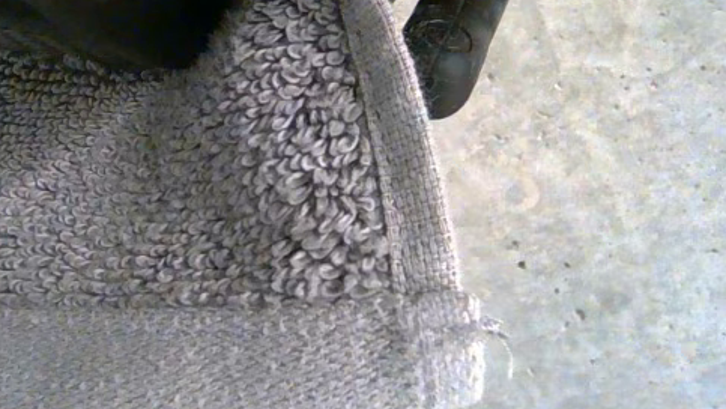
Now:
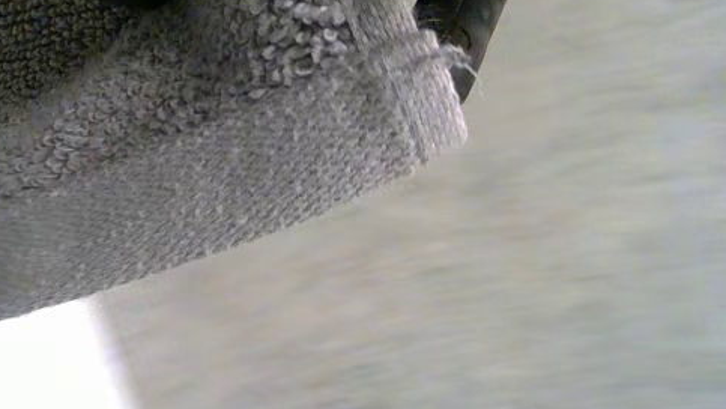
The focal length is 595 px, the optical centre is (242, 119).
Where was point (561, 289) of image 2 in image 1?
out of view
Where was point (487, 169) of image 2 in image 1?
[685, 5]
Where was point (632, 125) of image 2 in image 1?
out of view
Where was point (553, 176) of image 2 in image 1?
out of view
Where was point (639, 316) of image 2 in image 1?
out of view
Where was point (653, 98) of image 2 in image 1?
out of view
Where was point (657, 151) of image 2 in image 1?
out of view
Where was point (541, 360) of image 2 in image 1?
out of view
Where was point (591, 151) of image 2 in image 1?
out of view
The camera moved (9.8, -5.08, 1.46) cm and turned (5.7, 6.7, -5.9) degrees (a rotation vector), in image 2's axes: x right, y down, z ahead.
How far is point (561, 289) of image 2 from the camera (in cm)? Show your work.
Same point in image 1: out of view, so can't triangulate
Depth by eye ≈ 51.1 cm
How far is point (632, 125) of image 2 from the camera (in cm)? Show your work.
Same point in image 1: out of view, so can't triangulate
Depth by eye ≈ 48.0 cm
